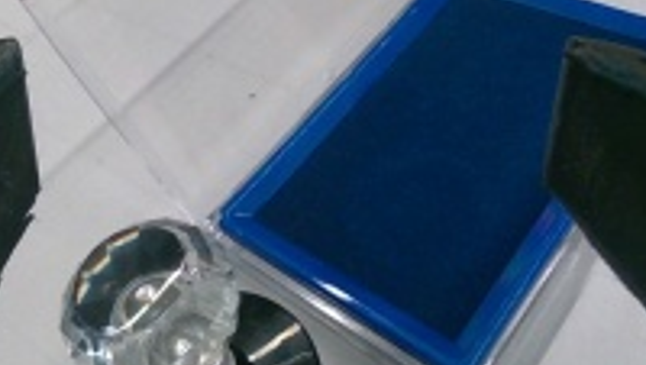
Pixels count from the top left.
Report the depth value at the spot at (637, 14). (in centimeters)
Close to 22.5 cm.
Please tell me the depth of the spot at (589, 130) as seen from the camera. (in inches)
Roughly 4.0 in from the viewpoint.
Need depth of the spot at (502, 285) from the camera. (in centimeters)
Roughly 18.1 cm from the viewpoint.
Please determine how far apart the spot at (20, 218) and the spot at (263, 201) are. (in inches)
Around 4.4 in.
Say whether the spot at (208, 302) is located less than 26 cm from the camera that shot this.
yep
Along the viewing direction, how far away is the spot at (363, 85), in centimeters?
I'd estimate 22.6 cm.
